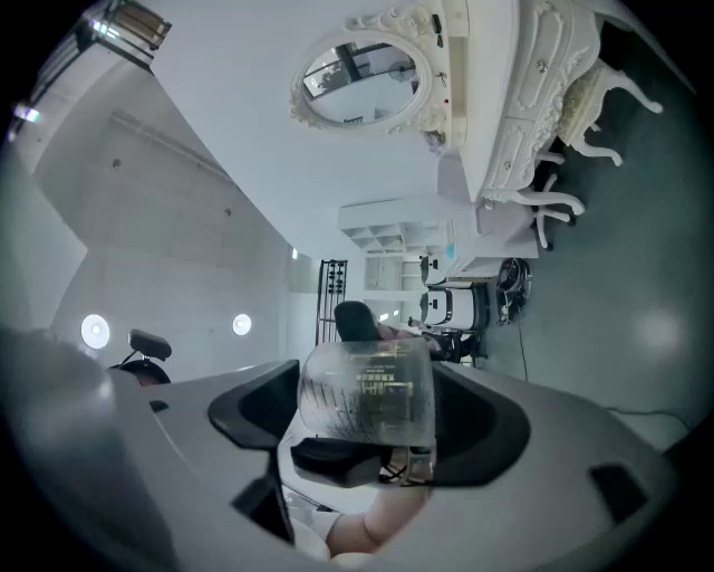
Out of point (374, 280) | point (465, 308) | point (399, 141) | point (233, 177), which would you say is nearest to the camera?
point (399, 141)

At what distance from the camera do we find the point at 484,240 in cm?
114.2

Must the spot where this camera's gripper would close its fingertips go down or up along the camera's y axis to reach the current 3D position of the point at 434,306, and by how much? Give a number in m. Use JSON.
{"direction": "down", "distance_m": 0.306}

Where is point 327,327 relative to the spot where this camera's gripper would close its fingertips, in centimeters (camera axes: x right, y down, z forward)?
(-79.0, 104.6, 397.8)

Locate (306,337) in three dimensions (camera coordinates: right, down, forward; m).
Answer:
(-1.447, 1.473, 4.358)

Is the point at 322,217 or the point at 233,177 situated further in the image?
the point at 322,217

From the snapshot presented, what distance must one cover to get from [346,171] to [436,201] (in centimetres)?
81.5

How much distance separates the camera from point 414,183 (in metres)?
1.217

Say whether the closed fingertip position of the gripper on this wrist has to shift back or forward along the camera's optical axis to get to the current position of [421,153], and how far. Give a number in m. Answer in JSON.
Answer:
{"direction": "forward", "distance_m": 0.789}

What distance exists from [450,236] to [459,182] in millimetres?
473

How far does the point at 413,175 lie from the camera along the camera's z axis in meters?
1.125

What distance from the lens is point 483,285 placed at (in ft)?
7.623

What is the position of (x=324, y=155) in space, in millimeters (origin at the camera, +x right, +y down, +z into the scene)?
(-240, -870, 975)

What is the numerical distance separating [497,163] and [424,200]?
992 mm

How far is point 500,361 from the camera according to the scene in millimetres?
1627

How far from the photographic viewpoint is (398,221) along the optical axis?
1447 mm

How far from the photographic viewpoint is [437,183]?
113.0cm

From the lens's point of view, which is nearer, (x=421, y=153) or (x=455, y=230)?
(x=421, y=153)

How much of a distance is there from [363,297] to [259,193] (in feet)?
9.118

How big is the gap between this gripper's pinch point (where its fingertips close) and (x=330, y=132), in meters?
1.164

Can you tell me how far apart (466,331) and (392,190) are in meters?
2.556

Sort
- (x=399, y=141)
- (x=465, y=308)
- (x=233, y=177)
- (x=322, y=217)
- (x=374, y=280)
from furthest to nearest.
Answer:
(x=374, y=280), (x=465, y=308), (x=322, y=217), (x=233, y=177), (x=399, y=141)

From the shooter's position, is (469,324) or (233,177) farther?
(469,324)

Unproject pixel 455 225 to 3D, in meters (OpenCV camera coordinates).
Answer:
(0.817, -0.498, 1.279)

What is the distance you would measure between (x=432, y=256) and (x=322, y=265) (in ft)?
8.753

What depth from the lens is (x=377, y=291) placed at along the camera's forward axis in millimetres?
3616

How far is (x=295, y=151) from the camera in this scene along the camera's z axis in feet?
3.020
